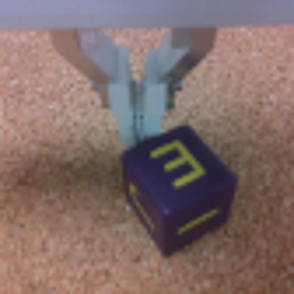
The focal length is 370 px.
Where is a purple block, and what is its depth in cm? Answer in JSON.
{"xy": [176, 187], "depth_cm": 14.0}
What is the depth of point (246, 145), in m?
0.20
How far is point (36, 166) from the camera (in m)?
0.20
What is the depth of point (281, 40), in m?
0.26
